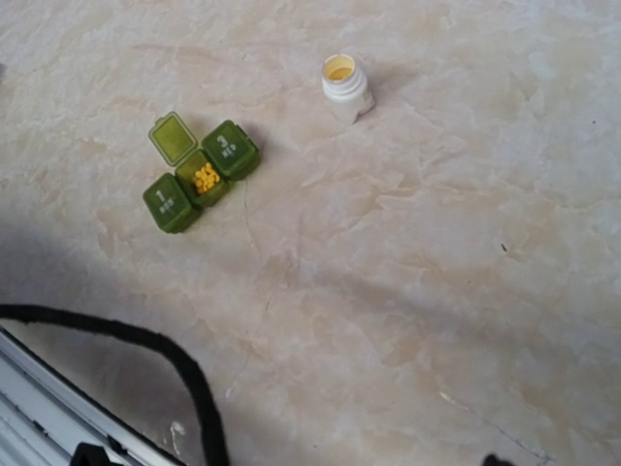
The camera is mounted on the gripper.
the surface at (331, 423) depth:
277 mm
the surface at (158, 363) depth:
332 mm
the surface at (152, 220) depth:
377 mm
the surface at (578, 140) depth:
281 mm
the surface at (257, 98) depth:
383 mm
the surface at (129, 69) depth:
458 mm
